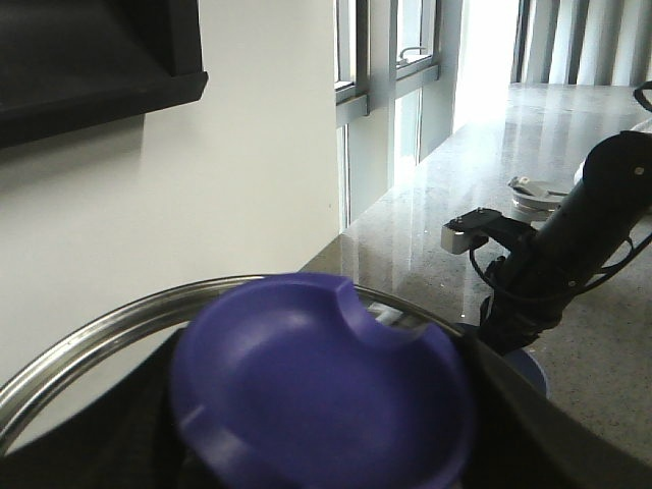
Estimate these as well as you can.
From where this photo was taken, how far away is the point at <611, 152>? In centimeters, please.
39.6 cm
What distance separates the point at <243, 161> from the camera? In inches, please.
23.4 in
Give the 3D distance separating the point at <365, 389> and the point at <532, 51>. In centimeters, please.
247.0 cm
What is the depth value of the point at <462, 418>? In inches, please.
3.4 in
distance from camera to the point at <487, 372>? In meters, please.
0.088 m
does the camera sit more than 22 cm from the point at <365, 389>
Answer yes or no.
No
